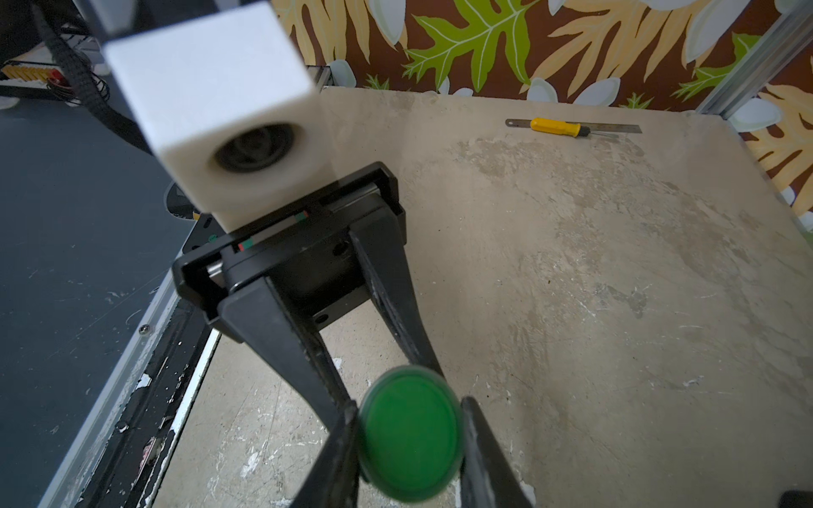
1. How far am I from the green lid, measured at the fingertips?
About 1.4 centimeters.
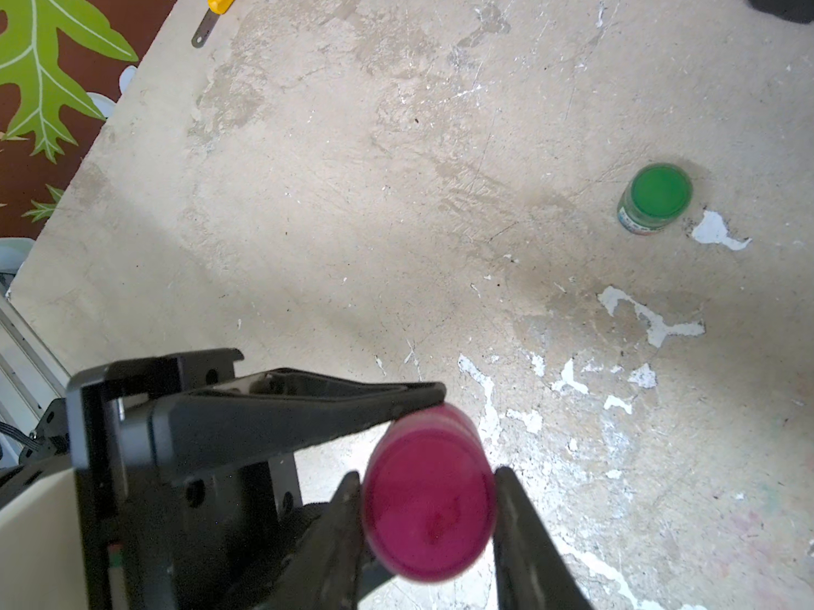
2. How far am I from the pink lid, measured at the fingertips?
About 1.0 centimeters.
